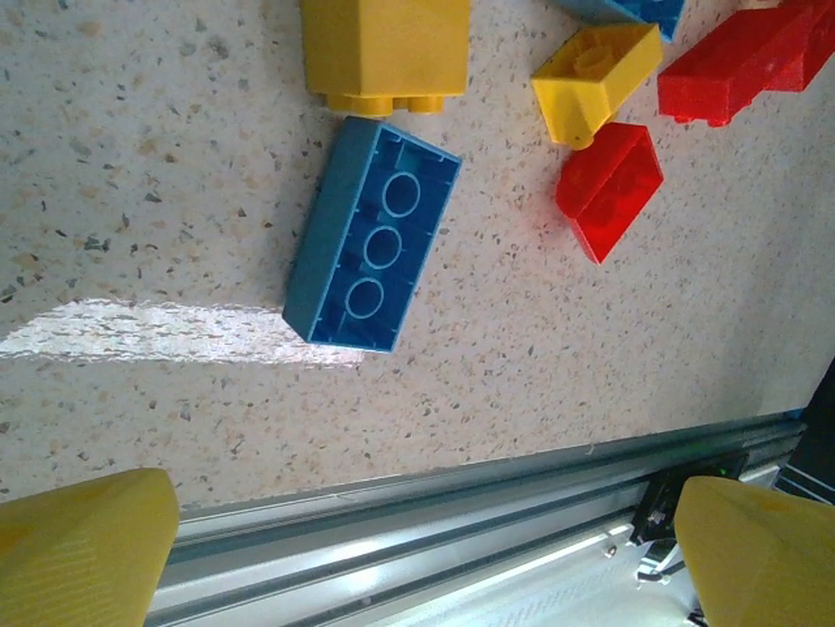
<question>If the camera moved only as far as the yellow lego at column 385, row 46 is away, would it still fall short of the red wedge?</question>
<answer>yes</answer>
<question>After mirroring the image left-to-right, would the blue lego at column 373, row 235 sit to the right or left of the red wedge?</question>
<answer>right</answer>
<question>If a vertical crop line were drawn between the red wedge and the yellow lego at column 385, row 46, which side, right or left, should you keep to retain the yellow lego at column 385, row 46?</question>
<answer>left</answer>
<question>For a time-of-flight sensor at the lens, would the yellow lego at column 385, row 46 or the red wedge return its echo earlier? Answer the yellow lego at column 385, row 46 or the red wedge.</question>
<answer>the yellow lego</answer>
